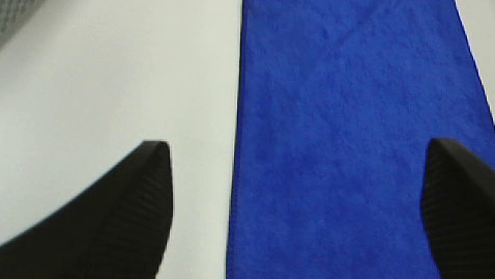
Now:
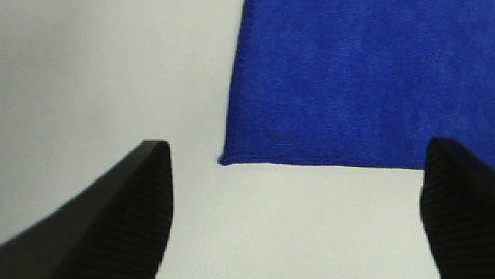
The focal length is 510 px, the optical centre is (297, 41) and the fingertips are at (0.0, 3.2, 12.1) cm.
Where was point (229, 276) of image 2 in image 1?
out of view
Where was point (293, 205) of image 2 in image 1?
out of view
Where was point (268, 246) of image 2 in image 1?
out of view
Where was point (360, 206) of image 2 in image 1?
out of view
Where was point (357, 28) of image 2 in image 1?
[319, 210]
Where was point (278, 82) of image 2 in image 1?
[262, 255]
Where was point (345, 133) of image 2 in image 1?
out of view
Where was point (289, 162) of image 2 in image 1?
out of view
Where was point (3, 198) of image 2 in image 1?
out of view
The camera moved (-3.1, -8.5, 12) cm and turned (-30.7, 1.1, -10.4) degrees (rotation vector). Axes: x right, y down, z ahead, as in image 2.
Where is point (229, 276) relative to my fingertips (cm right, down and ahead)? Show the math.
In image 1: out of view, so can't triangulate
Depth by eye ~ 25.6 cm
Right of the camera = (x - centre x) * depth / focal length = (229 - 297) * 25.6 / 510 = -3.4 cm
Down from the camera = (y - centre y) * depth / focal length = (276 - 41) * 25.6 / 510 = 11.8 cm
Offset = (right, down, depth) - fingertips = (-3.4, 11.8, 25.6) - (0.0, 3.2, 12.1) = (-3.4, 8.6, 13.5) cm
Between the fingers? no
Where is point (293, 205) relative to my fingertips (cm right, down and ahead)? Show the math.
In image 1: out of view, so can't triangulate
Depth by eye ~ 27.8 cm
Right of the camera = (x - centre x) * depth / focal length = (293 - 297) * 27.8 / 510 = -0.2 cm
Down from the camera = (y - centre y) * depth / focal length = (205 - 41) * 27.8 / 510 = 8.9 cm
Offset = (right, down, depth) - fingertips = (-0.2, 8.9, 27.8) - (0.0, 3.2, 12.1) = (-0.2, 5.7, 15.7) cm
Between the fingers? no
